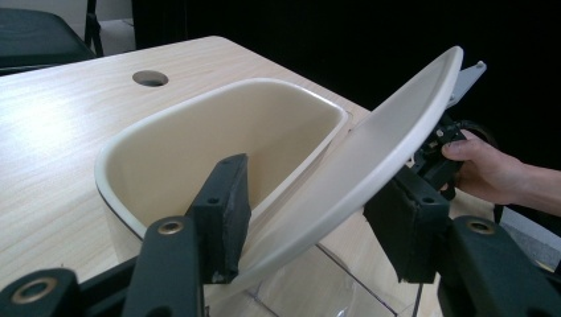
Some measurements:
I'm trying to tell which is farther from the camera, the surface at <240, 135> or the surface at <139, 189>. Comparing the surface at <240, 135> with the surface at <139, 189>, the object at greater depth is the surface at <240, 135>.
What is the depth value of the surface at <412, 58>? As far as I can tell, the surface at <412, 58> is 68.5 centimetres from the camera.
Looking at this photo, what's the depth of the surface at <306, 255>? In camera coordinates, the surface at <306, 255> has a depth of 26.9 centimetres.
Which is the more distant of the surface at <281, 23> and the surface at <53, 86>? Of the surface at <281, 23> and the surface at <53, 86>, the more distant from the viewpoint is the surface at <281, 23>.
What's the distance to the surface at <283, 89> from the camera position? The photo places the surface at <283, 89> at a depth of 21.5 centimetres.
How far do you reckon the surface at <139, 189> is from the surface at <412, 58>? The estimated distance from the surface at <412, 58> to the surface at <139, 189> is 71.0 centimetres.
